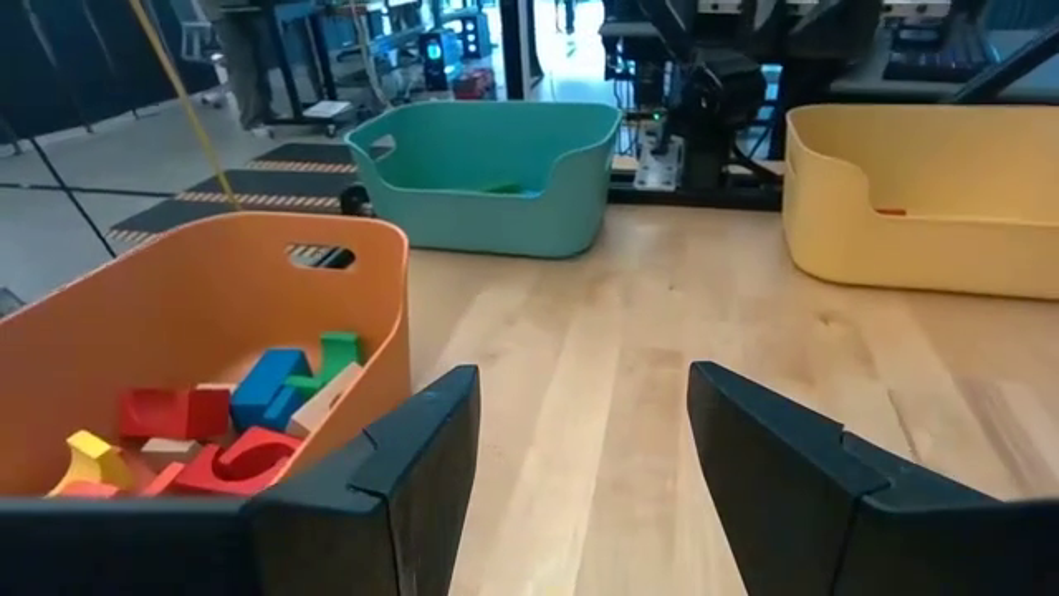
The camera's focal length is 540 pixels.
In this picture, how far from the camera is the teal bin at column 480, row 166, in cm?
68.5 cm

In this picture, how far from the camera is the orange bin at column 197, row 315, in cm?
39.5 cm

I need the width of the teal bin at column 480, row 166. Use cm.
25.6 cm

